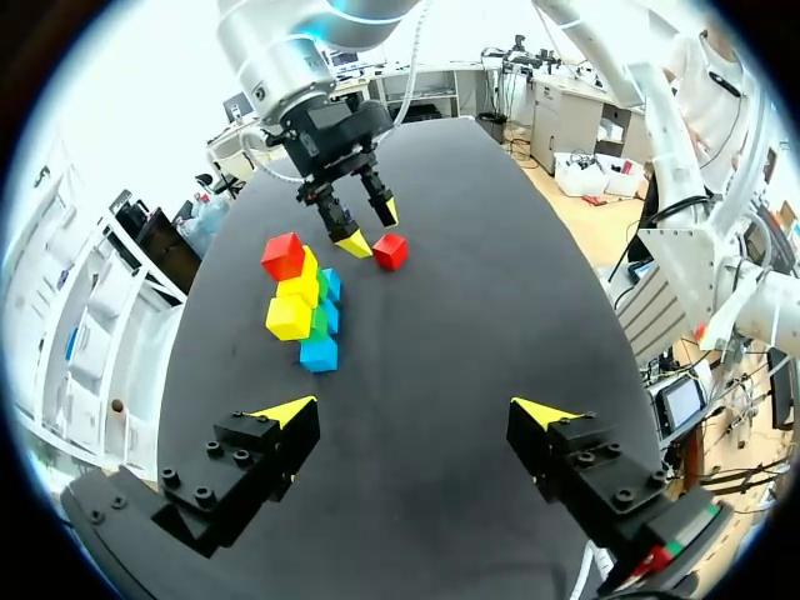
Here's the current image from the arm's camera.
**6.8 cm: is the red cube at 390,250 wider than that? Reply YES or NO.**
NO

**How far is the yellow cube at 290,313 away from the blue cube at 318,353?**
Estimated: 5.9 cm.

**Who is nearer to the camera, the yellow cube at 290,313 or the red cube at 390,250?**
The yellow cube, by the look of it.

